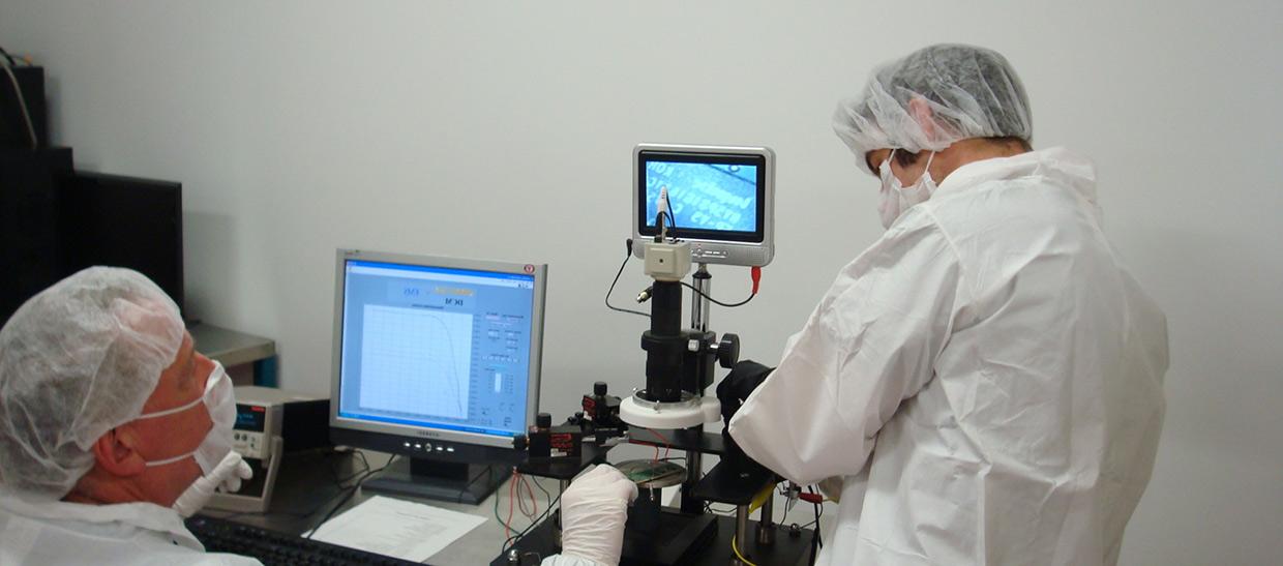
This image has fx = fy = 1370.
[request] the white face mask located at 217,414 further than 3.8 meters from cam
(yes/no)
[reply] no
[request] The computer monitor located at 435,367 vs the spot at 124,62, which is nearer the lens?
[reply] the computer monitor located at 435,367
[request] Estimate the camera's range to the silver screen housing located at 448,265.
[reply] about 2.29 meters
[request] Check: the monitor stand located at 439,479 nearer than 1 meter to camera? (yes/no)
[reply] no
[request] In this picture, how far from the camera is the spot at 68,184?
[reply] about 2.93 meters
[request] How far away does the spot at 31,426 sit from the point where this was shot?
[reply] about 1.67 meters
[request] How far is the spot at 906,401 from me, looking through this camera?
[reply] about 1.79 meters
